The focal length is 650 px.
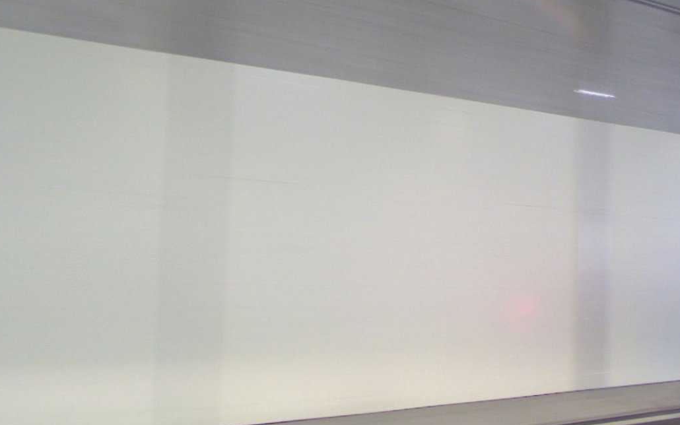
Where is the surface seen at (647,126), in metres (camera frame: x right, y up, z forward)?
(3.80, 1.04, 7.66)

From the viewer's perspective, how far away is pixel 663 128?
7.75 metres

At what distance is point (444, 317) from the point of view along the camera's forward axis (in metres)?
6.42

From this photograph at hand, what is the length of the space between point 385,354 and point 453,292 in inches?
37.5

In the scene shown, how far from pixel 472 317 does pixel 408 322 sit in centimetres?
73

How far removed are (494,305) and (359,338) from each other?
1589mm

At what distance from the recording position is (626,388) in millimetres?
7033

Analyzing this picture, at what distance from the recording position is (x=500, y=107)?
6.81 m

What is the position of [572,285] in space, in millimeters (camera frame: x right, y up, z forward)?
(2647, -786, 7056)

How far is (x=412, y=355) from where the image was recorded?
6.26 metres

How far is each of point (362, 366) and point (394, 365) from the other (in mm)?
330

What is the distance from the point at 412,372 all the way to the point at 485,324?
0.96 metres

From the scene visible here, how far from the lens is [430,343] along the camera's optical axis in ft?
20.9

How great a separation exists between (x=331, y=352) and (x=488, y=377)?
1794mm

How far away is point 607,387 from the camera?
277 inches

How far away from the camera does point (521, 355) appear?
6755 mm

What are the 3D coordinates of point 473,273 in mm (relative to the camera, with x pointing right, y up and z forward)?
(1392, -600, 6594)

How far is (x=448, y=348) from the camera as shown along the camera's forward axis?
21.1ft
